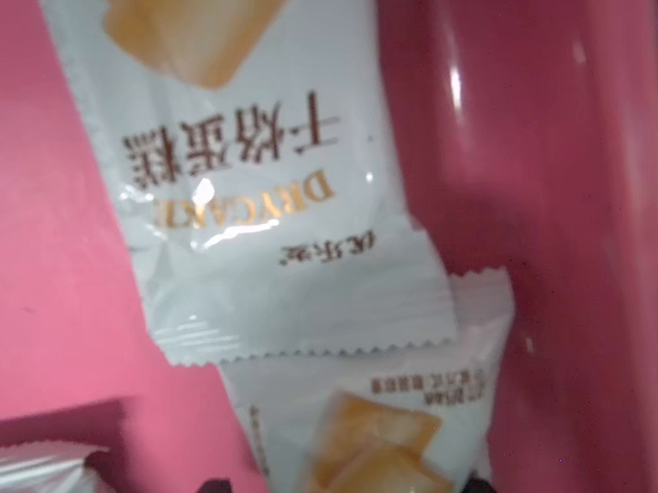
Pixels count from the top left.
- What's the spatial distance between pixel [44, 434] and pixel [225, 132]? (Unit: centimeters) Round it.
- The distance is about 9cm.
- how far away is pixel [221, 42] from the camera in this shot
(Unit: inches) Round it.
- Somewhere near 2in.
